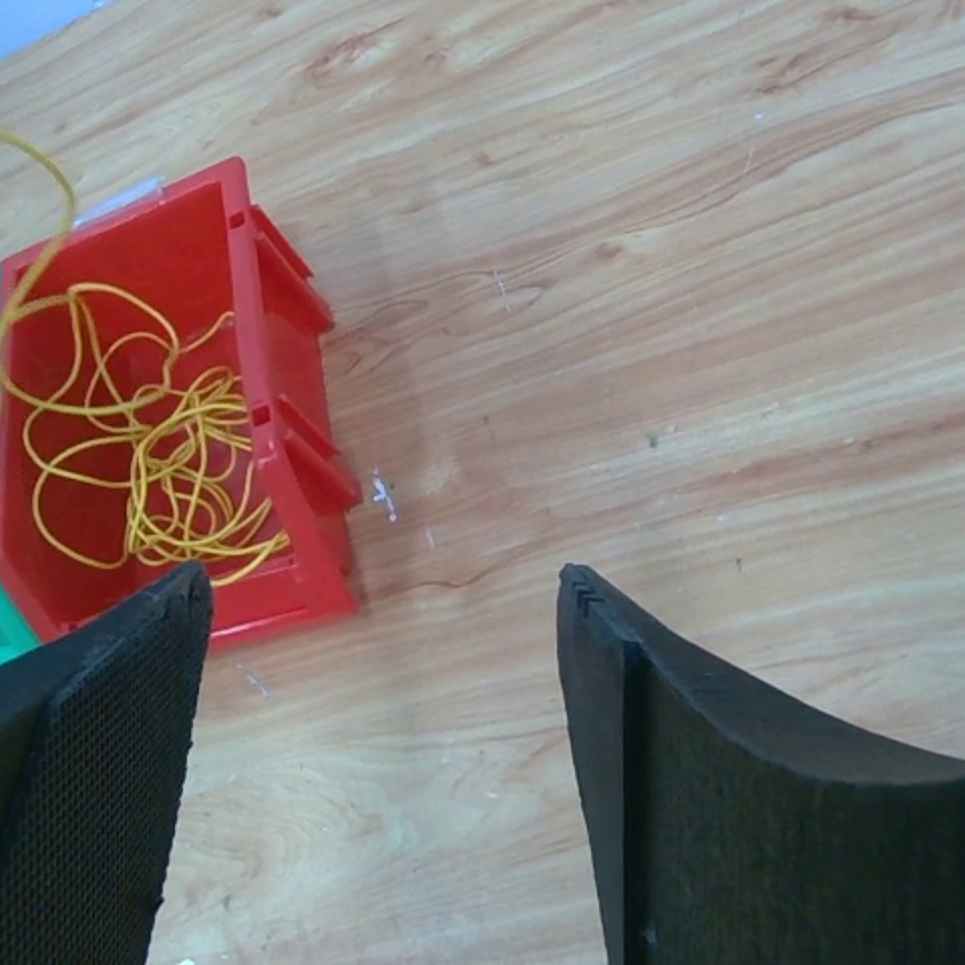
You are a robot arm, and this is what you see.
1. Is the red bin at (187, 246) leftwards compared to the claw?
Yes.
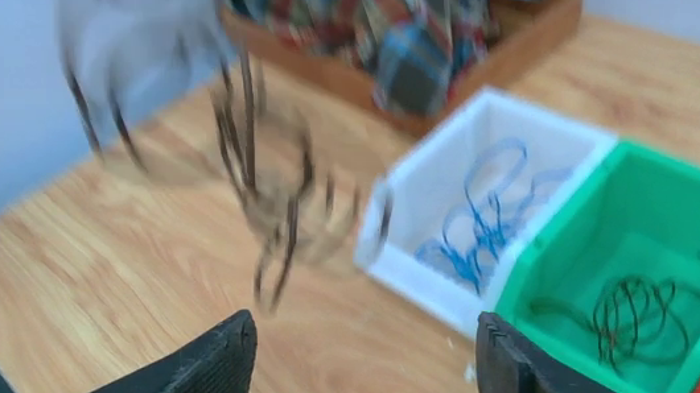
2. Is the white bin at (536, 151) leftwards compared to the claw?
No.
